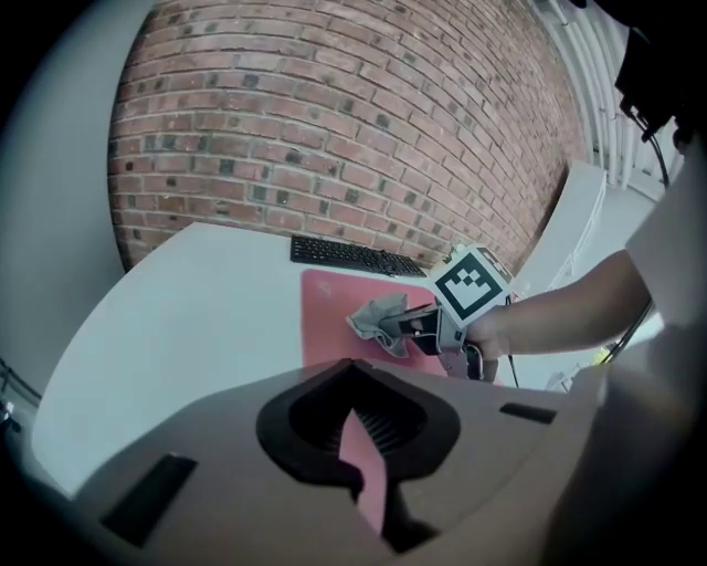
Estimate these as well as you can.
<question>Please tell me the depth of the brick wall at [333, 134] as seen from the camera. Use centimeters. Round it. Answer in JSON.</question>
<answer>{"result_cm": 35}</answer>
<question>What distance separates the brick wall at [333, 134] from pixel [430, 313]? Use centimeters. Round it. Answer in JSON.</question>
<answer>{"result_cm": 47}</answer>
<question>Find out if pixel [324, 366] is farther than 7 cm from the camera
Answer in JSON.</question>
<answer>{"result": true}</answer>
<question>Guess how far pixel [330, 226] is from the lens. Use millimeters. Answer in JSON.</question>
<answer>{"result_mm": 507}</answer>
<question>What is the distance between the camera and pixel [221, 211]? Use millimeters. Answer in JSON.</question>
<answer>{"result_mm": 389}</answer>
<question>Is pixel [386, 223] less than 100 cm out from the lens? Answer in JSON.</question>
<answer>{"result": true}</answer>
